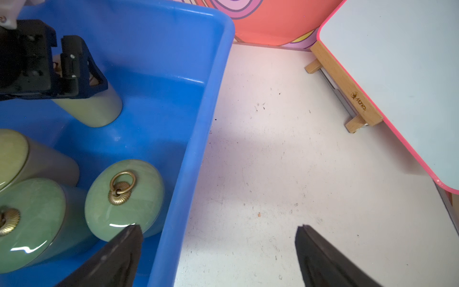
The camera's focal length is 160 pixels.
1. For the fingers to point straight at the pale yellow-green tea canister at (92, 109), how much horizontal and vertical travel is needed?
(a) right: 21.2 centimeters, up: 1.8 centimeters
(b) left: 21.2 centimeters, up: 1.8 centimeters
b
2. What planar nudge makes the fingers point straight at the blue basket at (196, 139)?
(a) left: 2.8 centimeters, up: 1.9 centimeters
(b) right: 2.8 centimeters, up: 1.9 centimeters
a
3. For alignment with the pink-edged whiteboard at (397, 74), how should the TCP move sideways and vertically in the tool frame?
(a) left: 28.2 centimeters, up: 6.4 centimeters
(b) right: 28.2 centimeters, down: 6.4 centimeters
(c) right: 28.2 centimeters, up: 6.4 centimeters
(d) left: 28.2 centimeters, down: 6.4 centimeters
c
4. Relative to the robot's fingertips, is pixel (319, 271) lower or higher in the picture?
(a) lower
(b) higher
a
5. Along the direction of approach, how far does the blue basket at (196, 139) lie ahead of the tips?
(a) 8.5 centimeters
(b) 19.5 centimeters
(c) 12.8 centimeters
a
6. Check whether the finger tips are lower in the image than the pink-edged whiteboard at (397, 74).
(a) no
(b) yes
b
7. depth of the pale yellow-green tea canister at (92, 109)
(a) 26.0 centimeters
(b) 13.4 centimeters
a
